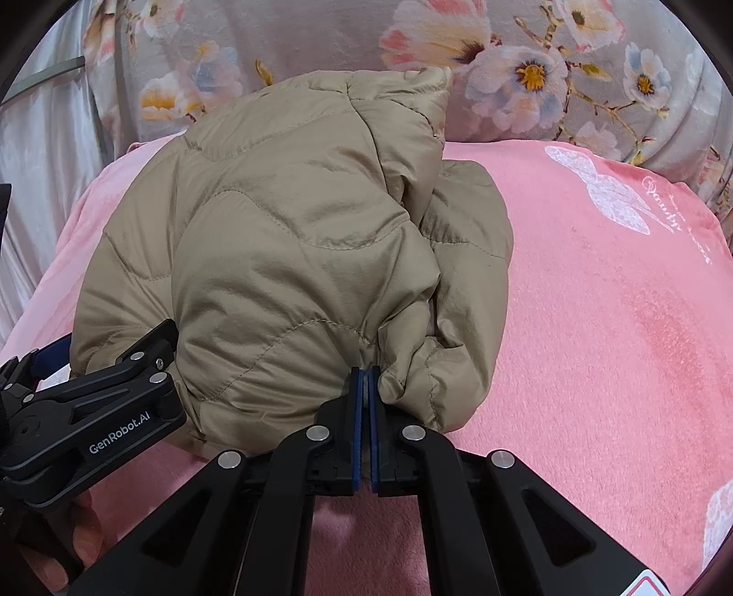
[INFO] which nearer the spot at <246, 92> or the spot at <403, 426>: the spot at <403, 426>
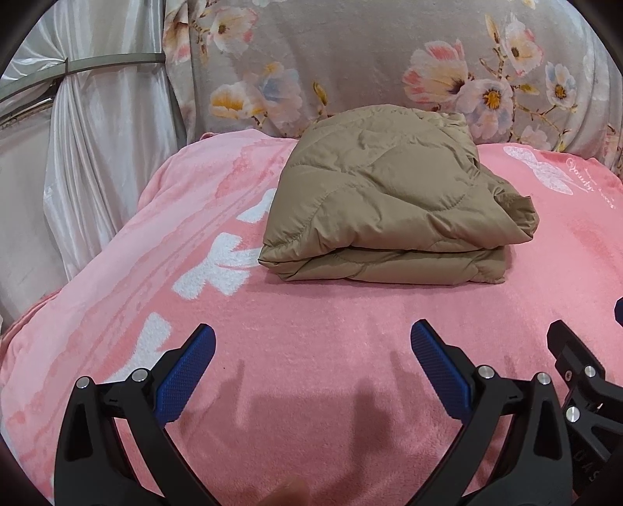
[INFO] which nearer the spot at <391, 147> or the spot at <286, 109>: the spot at <391, 147>
